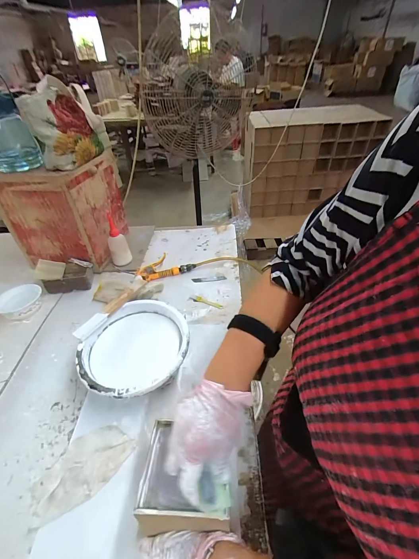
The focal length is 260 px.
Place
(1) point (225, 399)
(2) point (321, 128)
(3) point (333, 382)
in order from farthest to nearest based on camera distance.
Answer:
1. (2) point (321, 128)
2. (1) point (225, 399)
3. (3) point (333, 382)

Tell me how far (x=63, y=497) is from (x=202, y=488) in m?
0.279

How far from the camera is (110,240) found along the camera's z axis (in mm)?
820

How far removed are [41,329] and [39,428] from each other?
256 millimetres

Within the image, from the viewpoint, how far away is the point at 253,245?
197.1 cm

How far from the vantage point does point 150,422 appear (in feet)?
1.603

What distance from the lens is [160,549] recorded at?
1.049 ft

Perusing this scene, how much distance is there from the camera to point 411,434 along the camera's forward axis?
0.167m

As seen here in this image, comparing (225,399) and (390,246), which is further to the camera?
(225,399)

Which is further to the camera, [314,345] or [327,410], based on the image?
[314,345]

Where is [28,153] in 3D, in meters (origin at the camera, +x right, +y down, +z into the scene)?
(-0.491, -0.342, 0.707)

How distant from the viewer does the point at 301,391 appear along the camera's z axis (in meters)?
0.272

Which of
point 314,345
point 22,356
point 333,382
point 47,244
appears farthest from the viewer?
point 47,244

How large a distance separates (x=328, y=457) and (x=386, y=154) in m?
0.261

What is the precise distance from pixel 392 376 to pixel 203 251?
30.06 inches

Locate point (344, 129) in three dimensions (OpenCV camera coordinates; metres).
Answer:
(0.908, -1.010, 1.750)

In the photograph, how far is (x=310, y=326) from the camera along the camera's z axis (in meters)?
0.270

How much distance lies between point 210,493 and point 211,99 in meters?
1.311

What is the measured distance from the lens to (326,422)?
8.83 inches

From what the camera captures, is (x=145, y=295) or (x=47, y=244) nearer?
(x=145, y=295)

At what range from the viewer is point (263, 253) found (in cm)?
183.3

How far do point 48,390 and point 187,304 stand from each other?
367 mm

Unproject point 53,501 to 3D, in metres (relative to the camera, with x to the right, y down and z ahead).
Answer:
(-0.244, 0.347, 0.407)
